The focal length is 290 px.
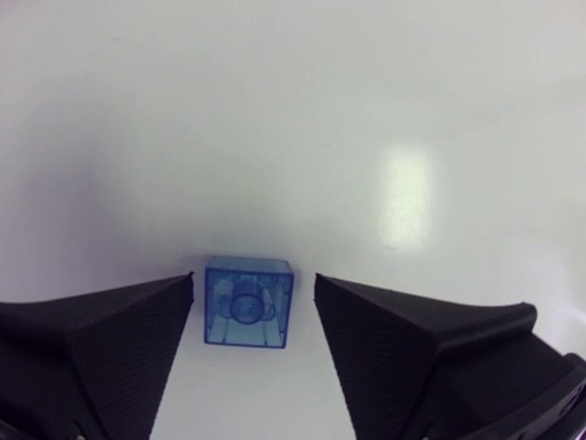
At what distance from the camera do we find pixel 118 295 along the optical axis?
6.9 centimetres

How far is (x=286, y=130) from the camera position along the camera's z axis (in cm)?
11.8

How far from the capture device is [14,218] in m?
0.103

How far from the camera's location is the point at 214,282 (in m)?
0.102

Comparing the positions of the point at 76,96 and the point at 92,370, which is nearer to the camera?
the point at 92,370

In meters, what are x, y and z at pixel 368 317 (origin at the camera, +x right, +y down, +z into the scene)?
(0.021, 0.027, 0.076)

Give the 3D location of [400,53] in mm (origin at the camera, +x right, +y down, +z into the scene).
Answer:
(56, -81, 121)

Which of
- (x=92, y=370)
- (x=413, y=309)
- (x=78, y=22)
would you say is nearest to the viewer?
(x=92, y=370)

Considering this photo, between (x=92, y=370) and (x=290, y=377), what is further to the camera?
(x=290, y=377)

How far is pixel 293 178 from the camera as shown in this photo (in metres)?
0.121

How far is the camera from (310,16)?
0.372ft

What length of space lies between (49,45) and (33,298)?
14.3 cm

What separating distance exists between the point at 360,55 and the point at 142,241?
131 mm

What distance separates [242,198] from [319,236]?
0.120ft

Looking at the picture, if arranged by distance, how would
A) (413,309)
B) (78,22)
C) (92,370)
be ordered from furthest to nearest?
1. (78,22)
2. (413,309)
3. (92,370)

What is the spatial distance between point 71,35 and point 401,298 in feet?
0.620

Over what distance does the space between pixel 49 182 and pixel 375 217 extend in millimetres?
157

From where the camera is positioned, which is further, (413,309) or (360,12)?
(360,12)

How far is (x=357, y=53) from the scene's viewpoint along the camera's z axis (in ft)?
0.388

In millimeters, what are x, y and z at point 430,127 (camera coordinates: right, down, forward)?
(68, -44, 127)

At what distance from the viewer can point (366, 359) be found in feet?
0.252

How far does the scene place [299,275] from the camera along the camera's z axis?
0.126 metres

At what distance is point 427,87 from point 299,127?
0.071 meters
